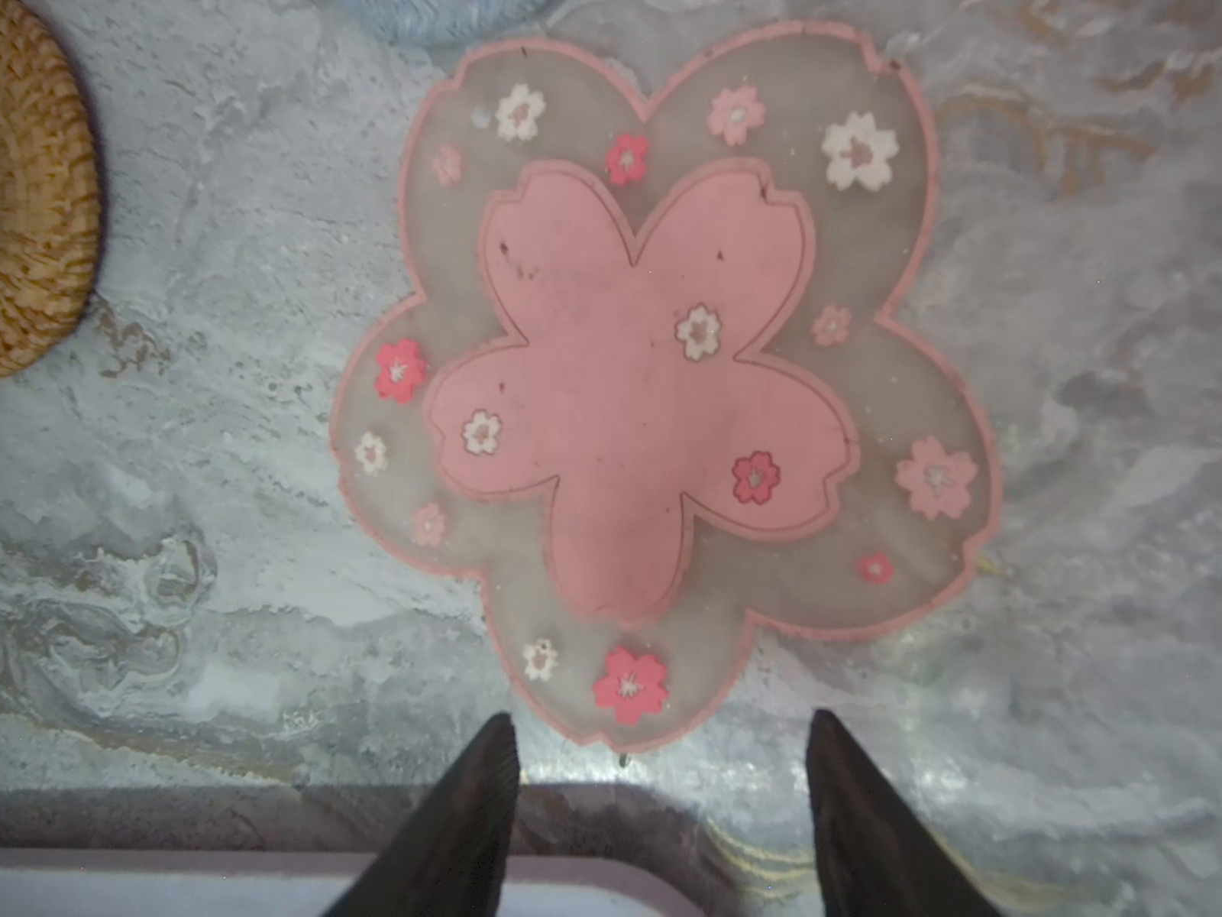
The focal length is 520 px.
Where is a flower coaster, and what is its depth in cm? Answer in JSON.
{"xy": [651, 425], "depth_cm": 11.7}
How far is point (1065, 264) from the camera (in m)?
0.099
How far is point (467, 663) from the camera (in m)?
0.133
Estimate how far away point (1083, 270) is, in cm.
9.9
